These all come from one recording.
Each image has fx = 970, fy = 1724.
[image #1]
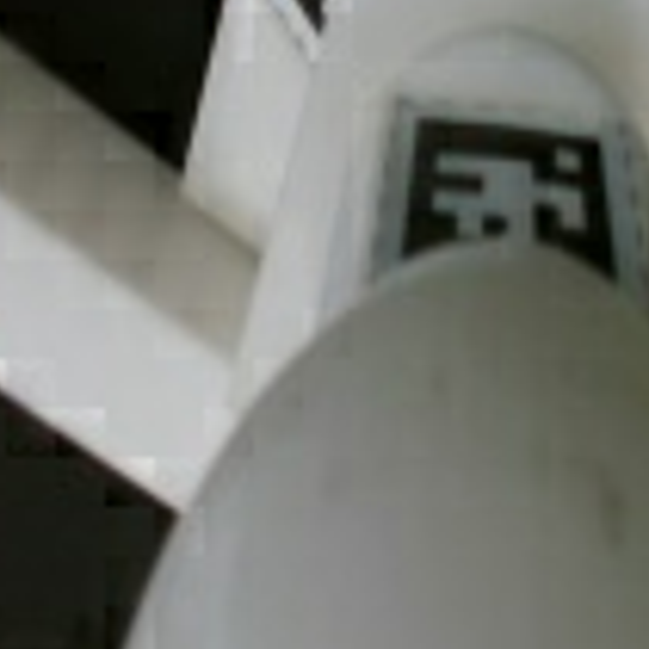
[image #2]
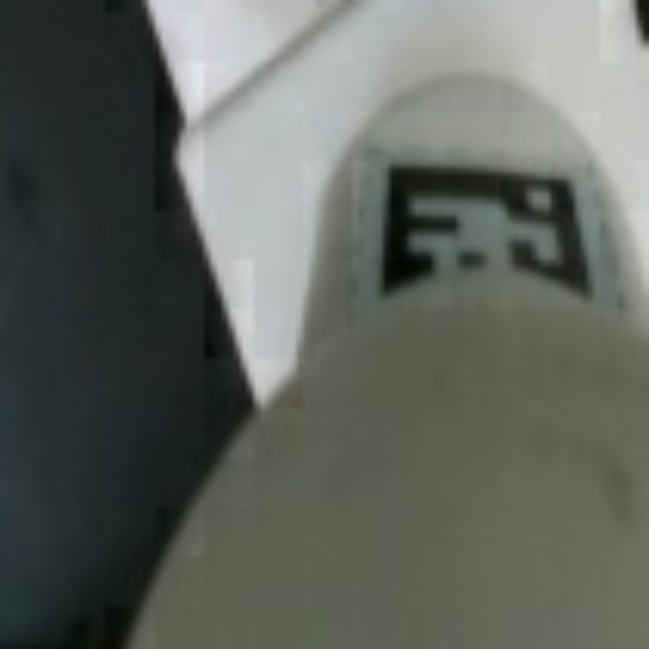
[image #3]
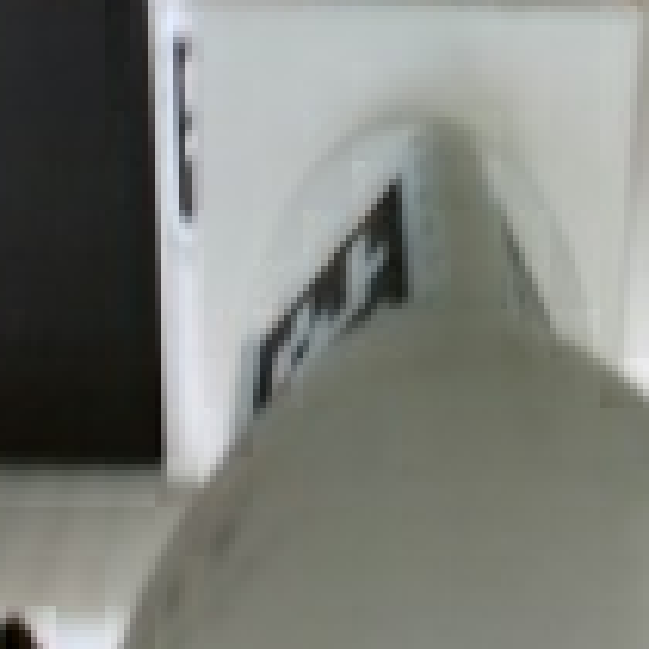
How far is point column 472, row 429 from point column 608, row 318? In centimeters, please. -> 6.8
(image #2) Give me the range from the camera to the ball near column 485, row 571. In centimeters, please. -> 6.1
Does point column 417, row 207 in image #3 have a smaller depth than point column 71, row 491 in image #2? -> Yes.
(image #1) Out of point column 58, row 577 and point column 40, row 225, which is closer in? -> point column 40, row 225
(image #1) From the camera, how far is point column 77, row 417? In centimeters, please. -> 17.5
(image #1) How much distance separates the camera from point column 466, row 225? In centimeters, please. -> 9.6
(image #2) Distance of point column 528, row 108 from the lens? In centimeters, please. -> 11.5
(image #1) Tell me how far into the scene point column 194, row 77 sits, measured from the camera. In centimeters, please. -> 18.9
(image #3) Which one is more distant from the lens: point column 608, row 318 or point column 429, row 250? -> point column 608, row 318
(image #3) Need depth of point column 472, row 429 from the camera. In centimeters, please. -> 6.1
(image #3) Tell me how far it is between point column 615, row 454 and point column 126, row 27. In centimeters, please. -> 13.7
